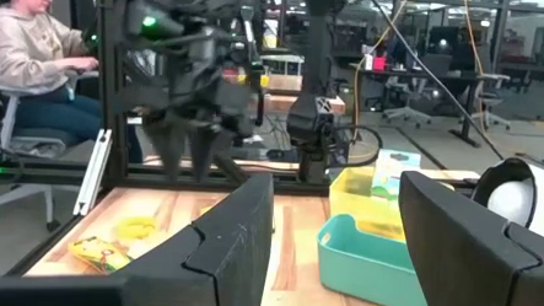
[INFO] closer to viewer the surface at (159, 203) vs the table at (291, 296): the table at (291, 296)
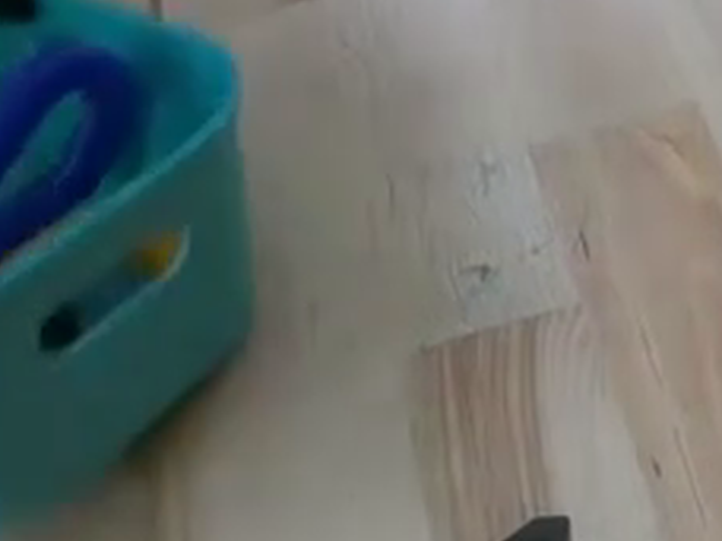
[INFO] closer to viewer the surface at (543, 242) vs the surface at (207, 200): the surface at (207, 200)
